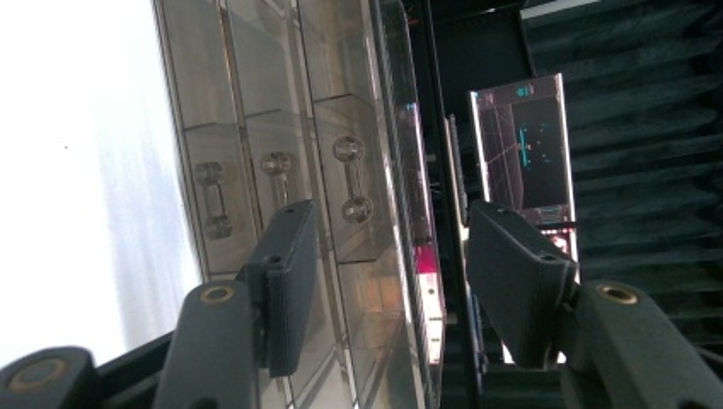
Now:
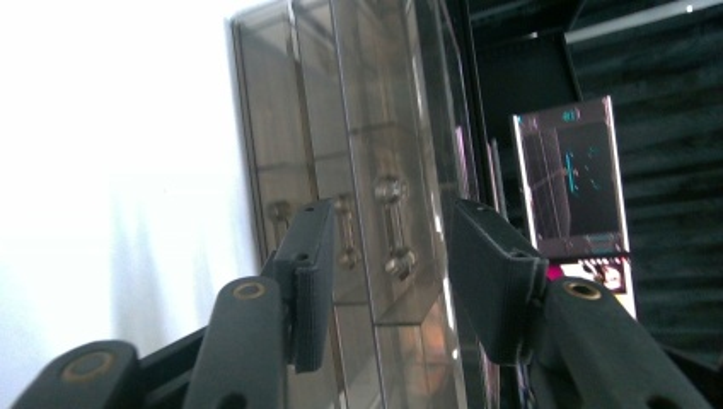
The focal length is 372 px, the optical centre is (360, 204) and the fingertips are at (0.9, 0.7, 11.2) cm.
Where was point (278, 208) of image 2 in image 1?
[208, 170]
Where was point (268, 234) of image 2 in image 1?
[198, 197]
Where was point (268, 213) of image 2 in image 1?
[197, 176]
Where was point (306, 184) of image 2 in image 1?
[237, 145]
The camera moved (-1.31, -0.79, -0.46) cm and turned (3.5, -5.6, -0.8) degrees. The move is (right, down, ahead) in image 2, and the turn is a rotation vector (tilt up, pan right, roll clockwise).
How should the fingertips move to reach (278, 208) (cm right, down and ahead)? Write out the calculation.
Same point in image 1: (208, 170)
Lens distortion: small
Corrected for the turn = (208, 170) rotated by (-3.5, 5.6, 0.8) degrees = (250, 192)
Parallax in x = 250 − 278 = -28 px
Pixels from centre = 250 − 360 = -110 px
Depth = (focal length × move right − pixels from centre × move ahead) / parallax = (372 × (-1.31) − (-110) × (-0.46)) / (-28) = (-487.32 − 50.6) / (-28) = -537.92 / (-28) = 19.2 cm
Right of the camera = (x − centre x) × depth / focal length = (278 − 360) × 19.2 / 372 = -4.2 cm
Down from the camera = (y − centre y) × depth / focal length = (208 − 204) × 19.2 / 372 = 0.2 cm
Offset = (right, down, depth) − fingertips = (-4.2, 0.2, 19.2) − (0.9, 0.7, 11.2) = (-5.1, -0.5, 8.0) cm
Would closing now pinch that exact spot? no
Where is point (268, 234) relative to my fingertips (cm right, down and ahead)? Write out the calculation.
Same point in image 1: (198, 197)
Lens distortion: small
Corrected for the turn = (198, 197) rotated by (-3.5, 5.6, 0.8) degrees = (240, 218)
Parallax in x = 240 − 268 = -28 px
Pixels from centre = 240 − 360 = -120 px
Depth = (focal length × move right − pixels from centre × move ahead) / parallax = (372 × (-1.31) − (-120) × (-0.46)) / (-28) = (-487.32 − 55.2) / (-28) = -542.52 / (-28) = 19.4 cm
Right of the camera = (x − centre x) × depth / focal length = (268 − 360) × 19.4 / 372 = -4.8 cm
Down from the camera = (y − centre y) × depth / focal length = (234 − 204) × 19.4 / 372 = 1.6 cm
Offset = (right, down, depth) − fingertips = (-4.8, 1.6, 19.4) − (0.9, 0.7, 11.2) = (-5.7, 0.9, 8.2) cm
Would closing now pinch that exact spot? no
